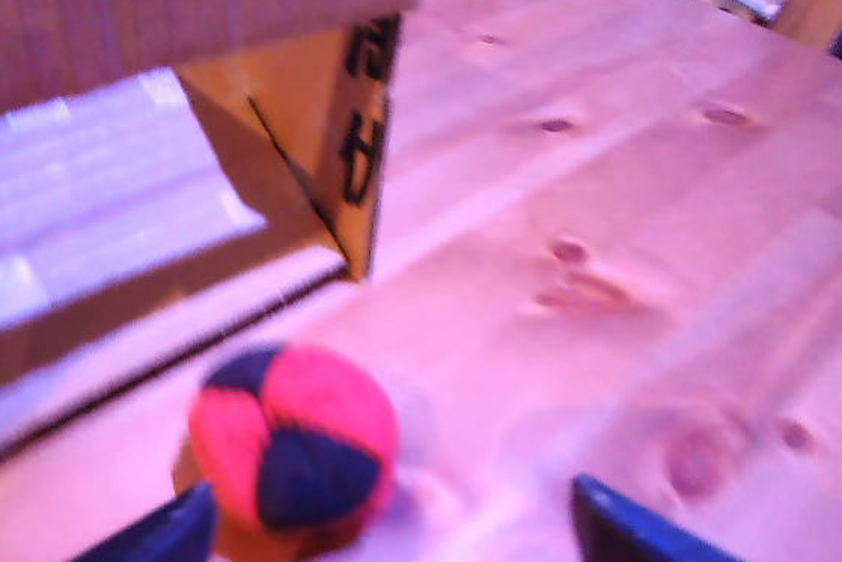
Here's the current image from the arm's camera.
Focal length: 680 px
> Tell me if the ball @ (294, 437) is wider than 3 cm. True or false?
true
